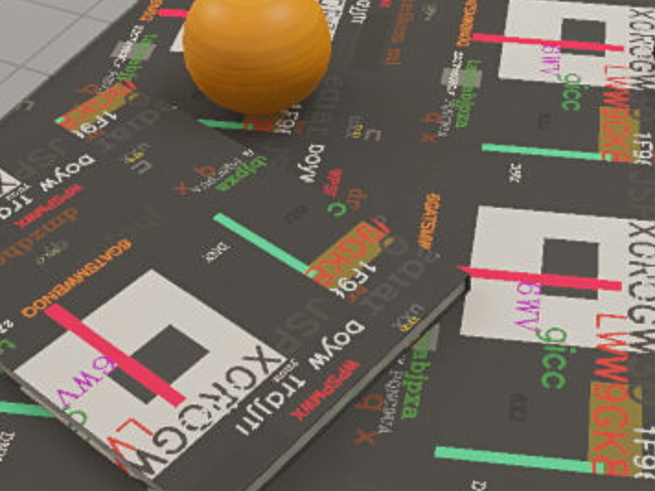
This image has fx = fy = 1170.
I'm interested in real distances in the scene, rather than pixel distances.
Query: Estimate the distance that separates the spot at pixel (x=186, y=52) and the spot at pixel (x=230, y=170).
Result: It comes to 7.2 cm.
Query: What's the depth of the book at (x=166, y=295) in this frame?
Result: That's 54.5 cm.
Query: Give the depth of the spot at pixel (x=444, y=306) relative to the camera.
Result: It's about 54.1 cm away.
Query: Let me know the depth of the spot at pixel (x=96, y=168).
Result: I'd estimate 61.0 cm.
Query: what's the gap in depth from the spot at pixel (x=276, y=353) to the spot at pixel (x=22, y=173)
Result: Estimated 9.5 cm.
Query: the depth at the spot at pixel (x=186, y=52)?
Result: The depth is 62.5 cm.
